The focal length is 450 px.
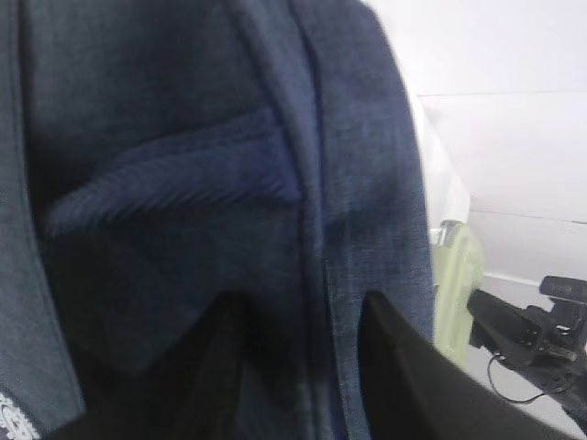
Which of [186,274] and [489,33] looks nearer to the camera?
[186,274]

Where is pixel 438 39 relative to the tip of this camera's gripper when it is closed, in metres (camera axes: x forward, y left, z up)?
(0.314, -0.136, 0.190)

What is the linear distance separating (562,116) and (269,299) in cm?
50.2

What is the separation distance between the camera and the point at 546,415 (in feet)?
2.698

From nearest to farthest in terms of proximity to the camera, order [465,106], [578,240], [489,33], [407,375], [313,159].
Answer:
1. [407,375]
2. [313,159]
3. [489,33]
4. [465,106]
5. [578,240]

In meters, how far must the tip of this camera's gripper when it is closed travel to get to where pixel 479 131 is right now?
0.538

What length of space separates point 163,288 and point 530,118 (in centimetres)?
52.1

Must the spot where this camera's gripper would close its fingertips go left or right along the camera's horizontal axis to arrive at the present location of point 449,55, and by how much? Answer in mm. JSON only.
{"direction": "right", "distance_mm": 153}

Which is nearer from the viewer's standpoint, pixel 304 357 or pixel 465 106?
pixel 304 357

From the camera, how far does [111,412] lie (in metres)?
0.069

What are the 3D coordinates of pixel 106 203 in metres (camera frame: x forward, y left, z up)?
(0.108, 0.044, 0.001)

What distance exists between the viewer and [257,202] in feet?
0.343

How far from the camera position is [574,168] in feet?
1.959

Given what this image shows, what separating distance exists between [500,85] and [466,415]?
47.7 cm

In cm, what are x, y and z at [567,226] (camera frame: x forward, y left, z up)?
(81.9, -49.2, -3.9)

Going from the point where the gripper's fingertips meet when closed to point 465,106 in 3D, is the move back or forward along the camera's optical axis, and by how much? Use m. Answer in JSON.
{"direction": "forward", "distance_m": 0.417}

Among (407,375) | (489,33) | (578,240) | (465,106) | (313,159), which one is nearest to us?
(407,375)

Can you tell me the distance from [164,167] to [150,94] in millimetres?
18

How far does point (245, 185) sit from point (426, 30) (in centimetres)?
38.5

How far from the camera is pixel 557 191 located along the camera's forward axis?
26.97 inches

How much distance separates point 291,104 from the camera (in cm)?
10.1

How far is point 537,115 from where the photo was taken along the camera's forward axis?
506 mm

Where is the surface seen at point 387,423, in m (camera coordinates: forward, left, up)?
(0.090, -0.018, -0.043)

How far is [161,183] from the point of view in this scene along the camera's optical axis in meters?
0.105

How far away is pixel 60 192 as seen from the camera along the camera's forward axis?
0.112 m

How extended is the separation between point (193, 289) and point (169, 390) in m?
0.037
